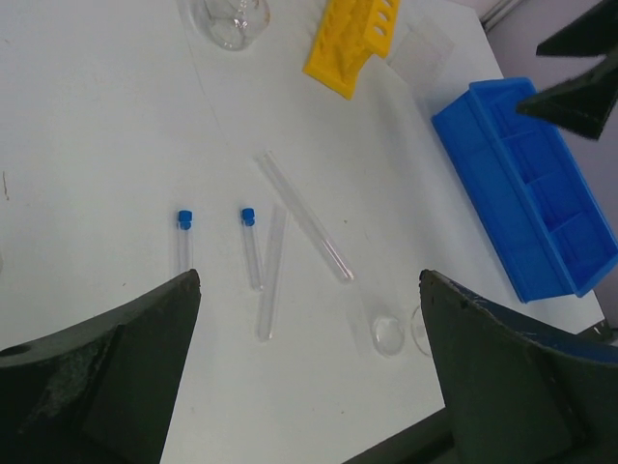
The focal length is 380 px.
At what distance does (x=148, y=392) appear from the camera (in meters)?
0.105

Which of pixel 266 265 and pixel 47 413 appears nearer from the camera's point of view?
pixel 47 413

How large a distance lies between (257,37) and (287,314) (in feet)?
1.161

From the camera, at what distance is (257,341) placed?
0.369 meters

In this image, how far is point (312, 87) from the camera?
51.3cm

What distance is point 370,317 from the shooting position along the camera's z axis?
44.3 centimetres

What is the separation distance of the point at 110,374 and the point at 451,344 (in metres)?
0.092

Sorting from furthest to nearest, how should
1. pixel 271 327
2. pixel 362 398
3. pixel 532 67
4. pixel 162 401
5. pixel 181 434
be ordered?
pixel 532 67 → pixel 362 398 → pixel 271 327 → pixel 181 434 → pixel 162 401

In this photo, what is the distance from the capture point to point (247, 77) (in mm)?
463

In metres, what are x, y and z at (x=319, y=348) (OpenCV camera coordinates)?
(0.007, 0.120, 0.399)

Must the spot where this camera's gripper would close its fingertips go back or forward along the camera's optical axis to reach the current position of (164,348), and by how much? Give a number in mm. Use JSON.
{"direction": "back", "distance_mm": 33}

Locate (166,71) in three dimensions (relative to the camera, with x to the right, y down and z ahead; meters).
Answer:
(-0.160, -0.179, 0.410)

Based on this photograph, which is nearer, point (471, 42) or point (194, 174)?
point (194, 174)

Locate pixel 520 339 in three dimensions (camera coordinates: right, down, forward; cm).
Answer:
(4.3, 2.2, 7.8)

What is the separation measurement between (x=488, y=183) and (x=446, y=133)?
0.104 metres

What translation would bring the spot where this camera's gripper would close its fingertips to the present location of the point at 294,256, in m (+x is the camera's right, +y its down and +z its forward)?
(-0.017, 0.006, 0.269)

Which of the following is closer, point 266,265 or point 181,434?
point 181,434

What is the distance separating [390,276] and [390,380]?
0.403 ft

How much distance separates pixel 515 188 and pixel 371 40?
29.5cm

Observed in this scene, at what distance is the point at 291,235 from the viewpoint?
42.4cm

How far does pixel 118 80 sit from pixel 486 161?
0.499 metres

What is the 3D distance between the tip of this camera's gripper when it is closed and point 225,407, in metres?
0.244

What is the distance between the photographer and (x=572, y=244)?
66.4 cm

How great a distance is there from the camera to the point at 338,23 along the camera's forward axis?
0.515 m

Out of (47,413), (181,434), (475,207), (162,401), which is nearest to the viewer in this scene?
(47,413)

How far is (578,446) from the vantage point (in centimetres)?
6.3

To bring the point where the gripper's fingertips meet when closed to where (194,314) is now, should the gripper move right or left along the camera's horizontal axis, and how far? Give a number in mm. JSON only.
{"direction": "left", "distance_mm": 44}
